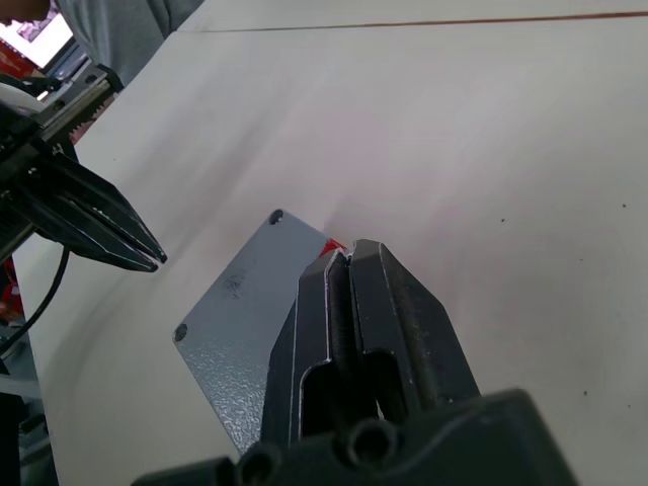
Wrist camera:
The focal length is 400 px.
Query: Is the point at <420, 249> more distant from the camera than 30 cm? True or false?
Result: False.
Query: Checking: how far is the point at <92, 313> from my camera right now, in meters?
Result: 0.286 m.
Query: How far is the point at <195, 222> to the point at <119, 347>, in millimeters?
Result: 95 mm.
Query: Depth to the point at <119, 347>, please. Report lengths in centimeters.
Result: 25.0 cm.
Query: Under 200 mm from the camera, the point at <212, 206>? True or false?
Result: False.
